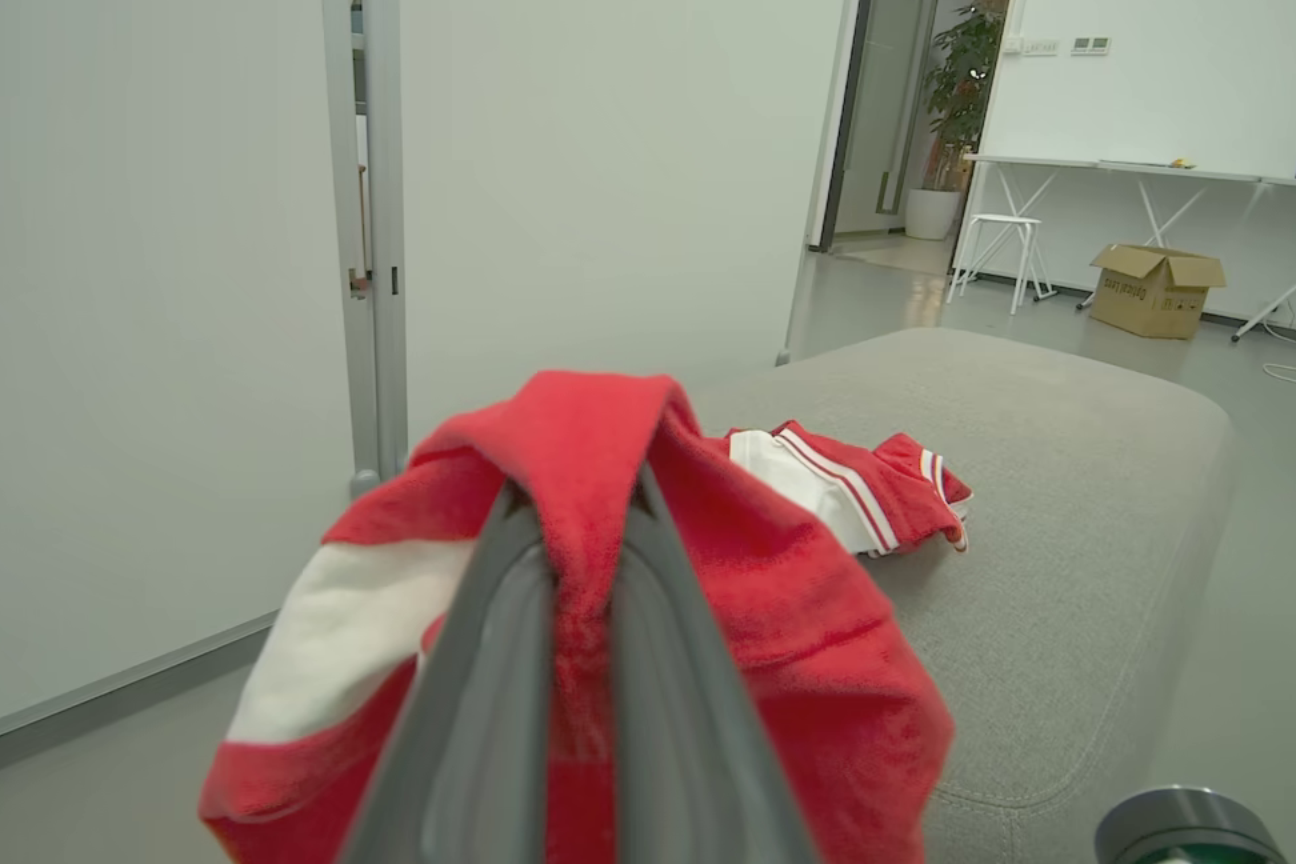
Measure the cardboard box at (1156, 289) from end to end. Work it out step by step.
True size ≈ 35.0 cm
Opposite edges: (1151, 336), (1162, 248)
Size in the image = √((1162 - 1151)² + (336 - 248)²) = 89 px
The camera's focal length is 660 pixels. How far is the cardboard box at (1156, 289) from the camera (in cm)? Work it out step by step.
Depth = focal length × true size / size in the image = 660 × 35.0 / 89 = 259.6 cm
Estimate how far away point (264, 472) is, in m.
0.774
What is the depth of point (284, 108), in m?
0.677
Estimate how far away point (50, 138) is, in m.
0.555
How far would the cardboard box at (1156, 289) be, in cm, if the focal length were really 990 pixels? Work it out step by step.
Depth = focal length × true size / size in the image = 990 × 35.0 / 89 = 389.3 cm
